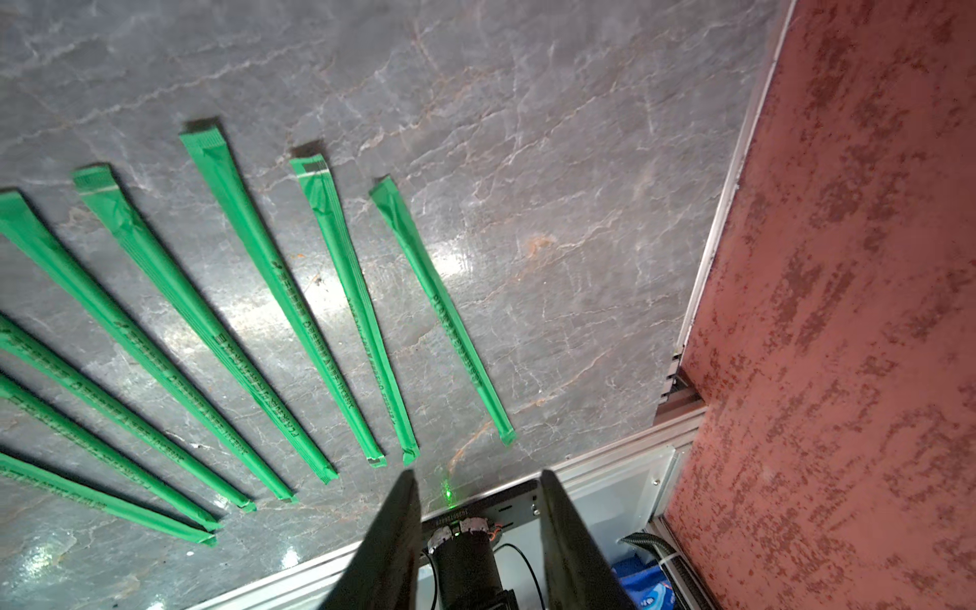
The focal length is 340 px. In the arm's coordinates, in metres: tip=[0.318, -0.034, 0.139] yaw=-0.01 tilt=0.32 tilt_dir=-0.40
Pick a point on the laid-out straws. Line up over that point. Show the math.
Laid-out straws: at (446, 314)
Going straight down, the gripper lands at: (419, 263)
Error right in the picture: about 0.014 m
Error up in the picture: about -0.037 m
Picture right, in the arm's axes = (cos(yaw), sin(yaw)) = (cos(-0.01), sin(-0.01)) = (1.000, -0.010)
Picture up, in the arm's axes = (-sin(yaw), cos(yaw)) = (0.010, 1.000)
Move = error right * picture right + error up * picture up = 0.014 * (1.000, -0.010) + (-0.037) * (0.010, 1.000) = (0.014, -0.037) m
Goal = tip + move = (0.318, -0.034) + (0.014, -0.037) = (0.332, -0.071) m
Length of the move = sqrt(0.014^2 + (-0.037)^2) = 0.040 m
Lined up already (within 0.02 m)? 0.040 >= 0.02, so no
